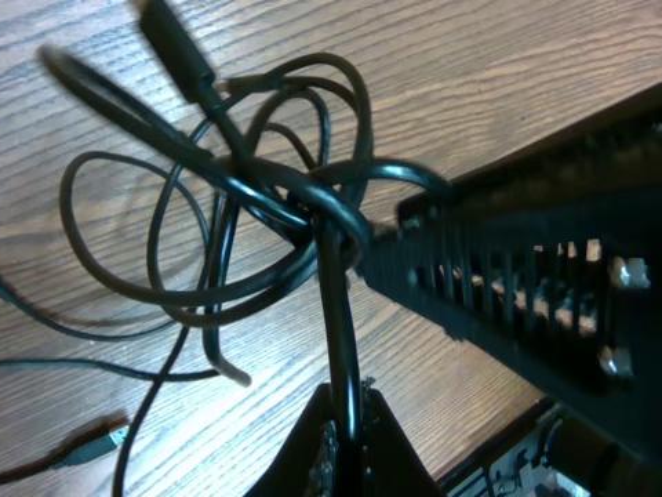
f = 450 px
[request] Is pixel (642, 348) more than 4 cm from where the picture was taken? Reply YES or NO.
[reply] YES
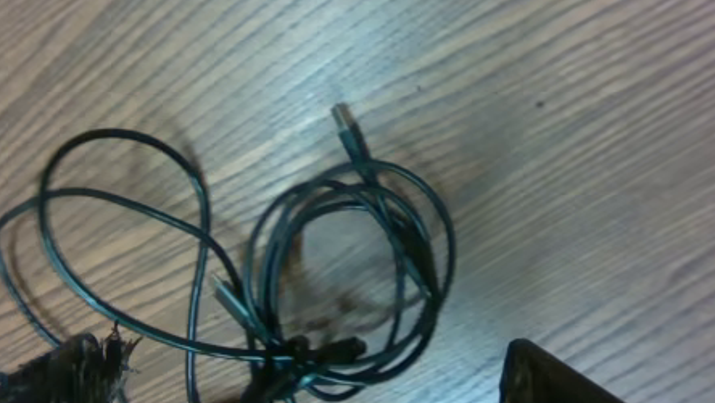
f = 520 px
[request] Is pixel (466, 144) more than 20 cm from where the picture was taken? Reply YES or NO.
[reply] YES
